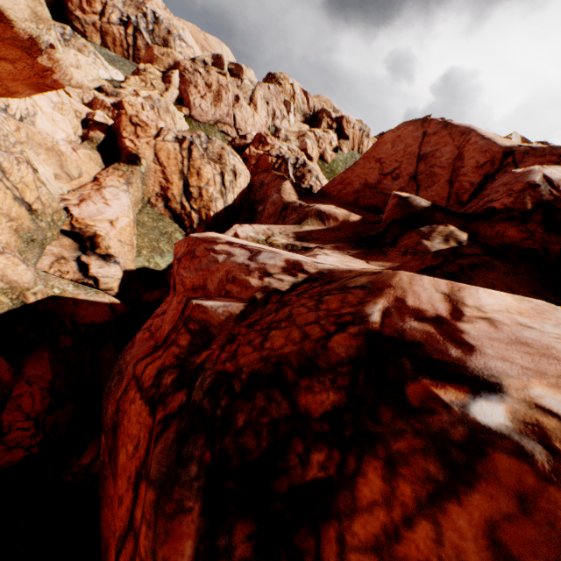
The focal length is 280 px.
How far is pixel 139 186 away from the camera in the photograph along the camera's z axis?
72.1 ft

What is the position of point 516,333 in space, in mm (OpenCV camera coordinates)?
(3494, 784, 4148)

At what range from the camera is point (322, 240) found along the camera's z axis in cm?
1641

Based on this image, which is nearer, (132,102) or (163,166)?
(163,166)

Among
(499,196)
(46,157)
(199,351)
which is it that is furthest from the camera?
(46,157)

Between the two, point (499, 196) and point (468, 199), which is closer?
point (499, 196)

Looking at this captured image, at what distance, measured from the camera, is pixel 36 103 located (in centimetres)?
1872

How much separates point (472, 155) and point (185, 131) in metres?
23.6

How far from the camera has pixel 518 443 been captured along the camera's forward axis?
2.74 metres

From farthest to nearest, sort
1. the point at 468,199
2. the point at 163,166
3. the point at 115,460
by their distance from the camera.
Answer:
the point at 163,166, the point at 468,199, the point at 115,460

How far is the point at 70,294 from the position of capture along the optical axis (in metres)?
13.1

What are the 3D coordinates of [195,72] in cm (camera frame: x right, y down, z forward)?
(-1051, -2586, 3484)

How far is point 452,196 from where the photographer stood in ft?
70.3

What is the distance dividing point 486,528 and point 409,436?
0.93 meters

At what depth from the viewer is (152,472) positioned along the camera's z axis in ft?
13.9

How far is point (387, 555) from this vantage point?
3.10 meters

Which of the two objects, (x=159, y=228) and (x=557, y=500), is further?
(x=159, y=228)

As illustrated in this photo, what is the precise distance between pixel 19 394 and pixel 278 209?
1820 cm

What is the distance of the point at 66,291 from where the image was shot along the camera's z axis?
42.8ft

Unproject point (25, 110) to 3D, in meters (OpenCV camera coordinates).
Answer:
(-15.93, -10.67, 17.55)

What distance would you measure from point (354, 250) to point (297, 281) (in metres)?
7.43

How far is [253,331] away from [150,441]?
3.14 metres

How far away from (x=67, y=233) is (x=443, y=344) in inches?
732
